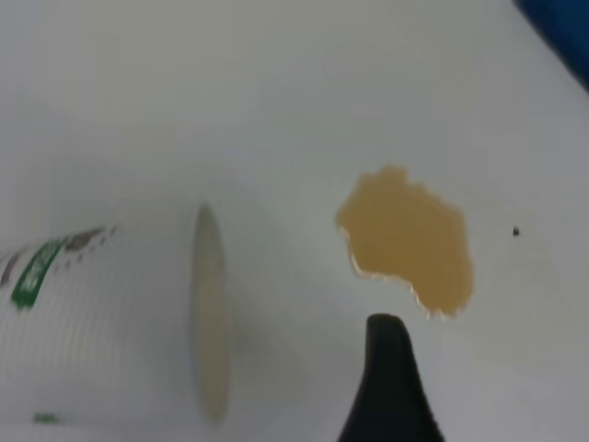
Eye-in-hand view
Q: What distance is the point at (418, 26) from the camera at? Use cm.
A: 34.2
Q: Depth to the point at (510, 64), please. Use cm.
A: 34.0
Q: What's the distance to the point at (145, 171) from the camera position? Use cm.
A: 30.9
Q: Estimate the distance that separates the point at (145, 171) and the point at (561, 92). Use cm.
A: 24.7
